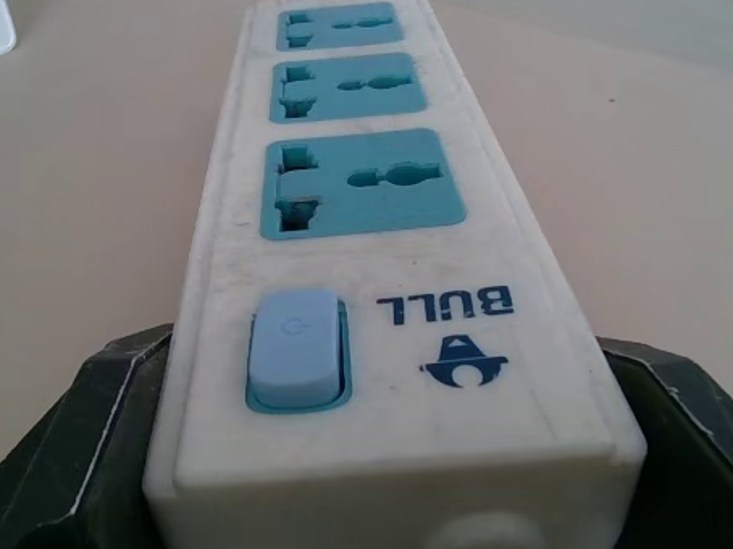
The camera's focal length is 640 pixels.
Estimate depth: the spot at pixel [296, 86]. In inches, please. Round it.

5in

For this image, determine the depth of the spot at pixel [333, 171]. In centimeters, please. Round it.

11cm

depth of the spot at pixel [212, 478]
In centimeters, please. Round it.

6cm

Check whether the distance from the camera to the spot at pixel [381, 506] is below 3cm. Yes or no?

no

